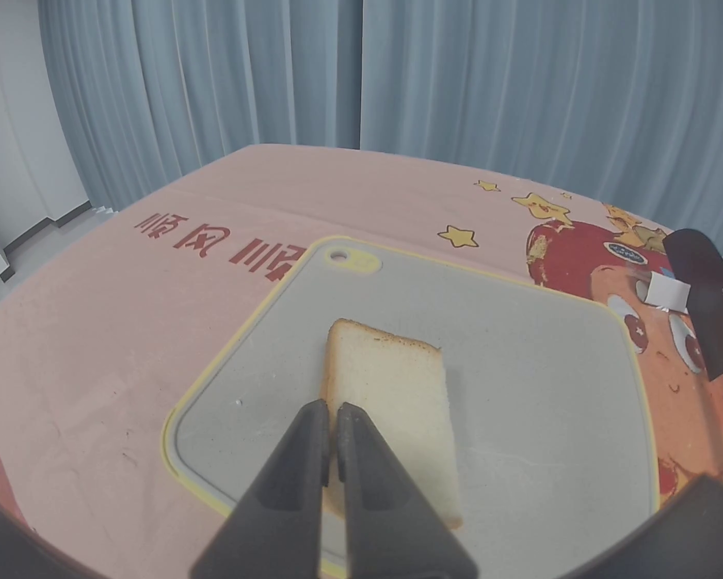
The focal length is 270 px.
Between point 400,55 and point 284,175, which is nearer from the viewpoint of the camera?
point 284,175

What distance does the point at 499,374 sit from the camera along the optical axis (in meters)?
0.138

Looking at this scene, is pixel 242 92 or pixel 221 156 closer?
pixel 242 92

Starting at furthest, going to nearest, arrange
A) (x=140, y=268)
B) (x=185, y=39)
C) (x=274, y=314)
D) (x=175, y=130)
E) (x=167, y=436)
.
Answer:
1. (x=175, y=130)
2. (x=185, y=39)
3. (x=140, y=268)
4. (x=274, y=314)
5. (x=167, y=436)

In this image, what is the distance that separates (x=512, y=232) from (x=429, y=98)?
706 mm

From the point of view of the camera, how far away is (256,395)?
0.413 feet

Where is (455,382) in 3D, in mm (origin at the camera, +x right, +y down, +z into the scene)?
(49, 49, 135)

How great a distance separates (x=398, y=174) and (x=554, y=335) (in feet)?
0.907

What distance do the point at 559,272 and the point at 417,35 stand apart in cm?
82.7

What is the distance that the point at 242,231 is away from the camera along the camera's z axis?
235mm

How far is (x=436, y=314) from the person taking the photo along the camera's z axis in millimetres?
168

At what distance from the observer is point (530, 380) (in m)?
0.135

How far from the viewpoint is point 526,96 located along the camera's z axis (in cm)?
60.6

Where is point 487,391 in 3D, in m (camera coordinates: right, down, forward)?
(0.066, 0.054, 0.131)

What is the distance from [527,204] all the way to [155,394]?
0.407 metres

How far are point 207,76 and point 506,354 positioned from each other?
142.5 centimetres

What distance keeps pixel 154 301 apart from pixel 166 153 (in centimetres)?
161.2

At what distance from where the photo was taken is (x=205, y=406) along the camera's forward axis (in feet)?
0.387

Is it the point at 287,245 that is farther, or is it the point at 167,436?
the point at 287,245

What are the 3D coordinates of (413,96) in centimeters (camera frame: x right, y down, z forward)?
(17.6, -60.3, 72.0)

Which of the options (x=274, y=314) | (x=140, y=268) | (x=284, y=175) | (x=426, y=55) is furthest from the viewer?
(x=426, y=55)

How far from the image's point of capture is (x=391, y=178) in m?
0.334

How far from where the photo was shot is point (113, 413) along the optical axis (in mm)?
106
